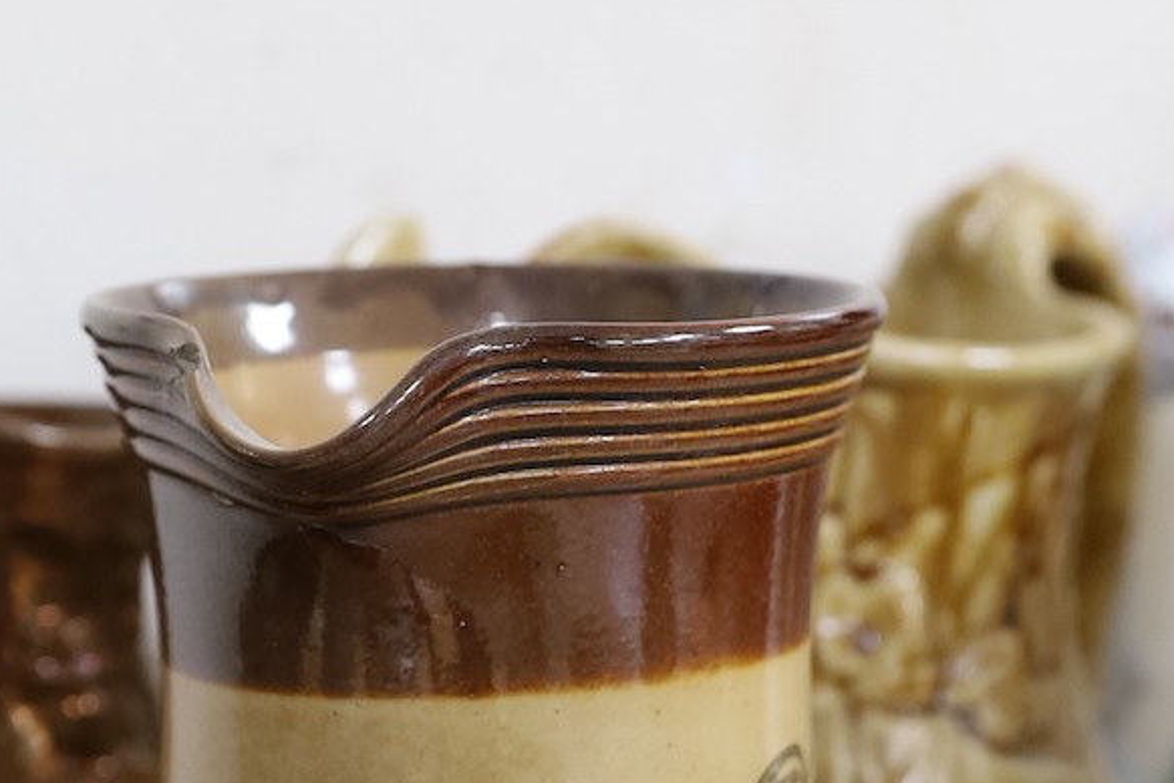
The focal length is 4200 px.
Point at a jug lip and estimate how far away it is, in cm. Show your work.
Position in the image: (490, 377)
Opposite edges: (111, 383), (862, 363)
Size in the image = √((862 - 111)² + (383 - 363)²) = 751 px
Physical size ≈ 8.7 cm
Distance from the camera = focal length × physical size / size in the image = 4200 × 8.7 / 751 = 48.7 cm
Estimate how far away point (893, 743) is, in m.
0.654
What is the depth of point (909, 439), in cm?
63.4
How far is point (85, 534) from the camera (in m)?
0.640
